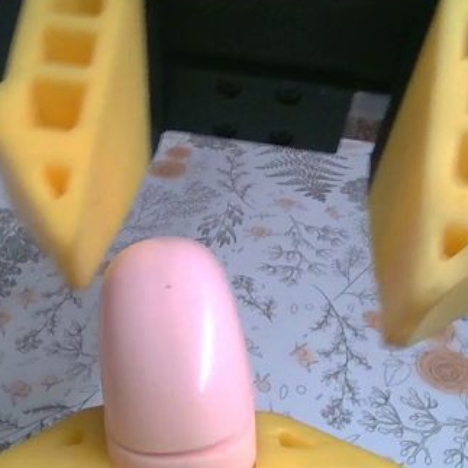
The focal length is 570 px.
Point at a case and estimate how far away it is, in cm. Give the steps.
Location: (176, 396)
Edges: (104, 408), (253, 396)
Size in the image = sqrt((253 - 104)**2 + (408 - 396)**2) = 149 px
Actual size ~ 1.9 cm
Distance = focal length * actual size / size in the image = 570 * 1.9 / 149 = 7.3 cm
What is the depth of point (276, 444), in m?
0.08
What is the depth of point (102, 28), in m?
0.10
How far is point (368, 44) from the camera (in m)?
0.14
